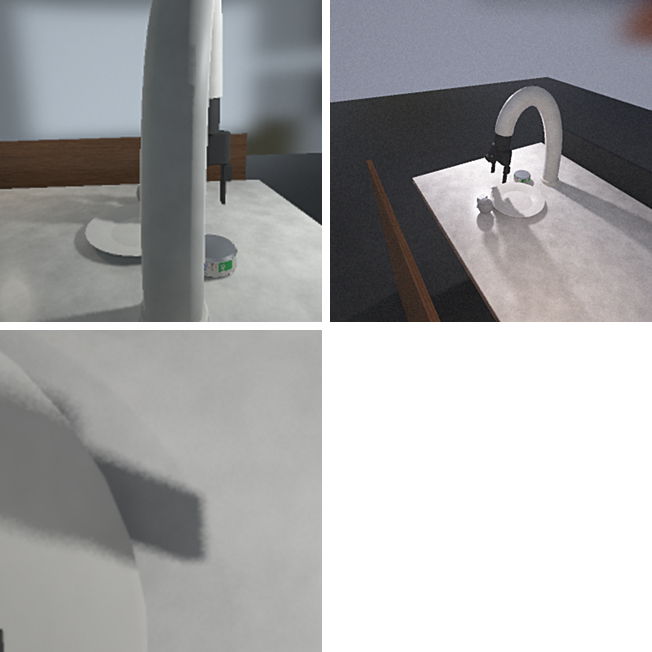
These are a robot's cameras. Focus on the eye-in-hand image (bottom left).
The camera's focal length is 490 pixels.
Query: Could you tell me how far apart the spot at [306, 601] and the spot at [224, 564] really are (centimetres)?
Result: approx. 3.3 centimetres
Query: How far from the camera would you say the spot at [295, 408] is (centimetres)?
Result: approx. 16.6 centimetres
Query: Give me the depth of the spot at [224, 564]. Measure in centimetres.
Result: approx. 17.5 centimetres
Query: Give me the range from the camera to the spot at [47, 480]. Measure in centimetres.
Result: approx. 15.5 centimetres
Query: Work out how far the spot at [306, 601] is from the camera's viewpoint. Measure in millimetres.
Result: approx. 177 millimetres
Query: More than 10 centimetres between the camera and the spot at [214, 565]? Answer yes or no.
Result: yes
